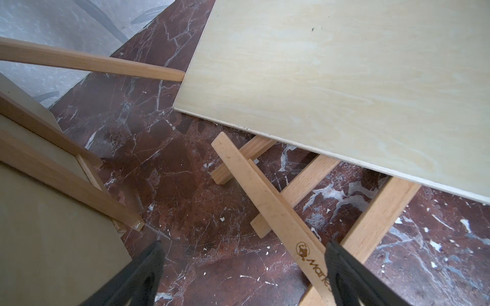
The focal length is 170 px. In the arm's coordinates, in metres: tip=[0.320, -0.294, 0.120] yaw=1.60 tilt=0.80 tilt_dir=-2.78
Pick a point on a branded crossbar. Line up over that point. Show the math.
Branded crossbar: at (267, 204)
Spot straight below the gripper: (275, 226)
Error right in the image: about 0.002 m
Error up in the image: about 0.022 m
Image right, in the arm's axes = (cos(yaw), sin(yaw)) = (cos(1.60), sin(1.60)) = (-0.029, 1.000)
Image up, in the arm's axes = (-sin(yaw), cos(yaw)) = (-1.000, -0.029)
Move = error right * image right + error up * image up = 0.002 * (-0.029, 1.000) + 0.022 * (-1.000, -0.029) = (-0.022, 0.001) m
Goal = tip + move = (0.320, -0.294) + (-0.022, 0.001) = (0.298, -0.293) m
Distance to move = sqrt((-0.022)^2 + 0.001^2) = 0.022 m
Lined up already (within 0.02 m)? 0.022 >= 0.02, so no
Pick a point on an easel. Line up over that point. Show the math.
Easel: at (382, 212)
Spot straight below the gripper: (275, 226)
Error right in the image: about 0.096 m
Error up in the image: about 0.015 m
Image right, in the arm's axes = (cos(yaw), sin(yaw)) = (cos(1.60), sin(1.60)) = (-0.029, 1.000)
Image up, in the arm's axes = (-sin(yaw), cos(yaw)) = (-1.000, -0.029)
Move = error right * image right + error up * image up = 0.096 * (-0.029, 1.000) + 0.015 * (-1.000, -0.029) = (-0.018, 0.096) m
Goal = tip + move = (0.320, -0.294) + (-0.018, 0.096) = (0.302, -0.198) m
Distance to move = sqrt((-0.018)^2 + 0.096^2) = 0.098 m
Lined up already (within 0.02 m)? 0.098 >= 0.02, so no
